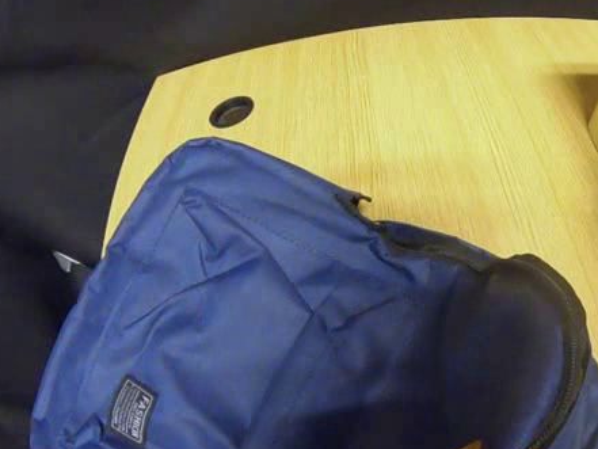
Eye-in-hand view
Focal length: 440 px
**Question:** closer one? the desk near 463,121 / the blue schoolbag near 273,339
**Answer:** The blue schoolbag.

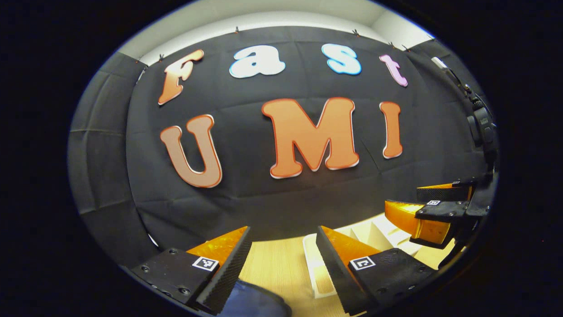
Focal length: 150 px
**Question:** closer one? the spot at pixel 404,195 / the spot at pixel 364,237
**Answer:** The spot at pixel 364,237.

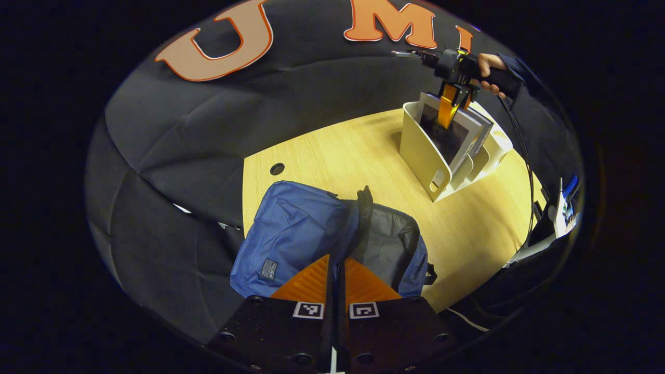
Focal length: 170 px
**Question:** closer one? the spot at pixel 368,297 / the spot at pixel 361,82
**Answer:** The spot at pixel 368,297.

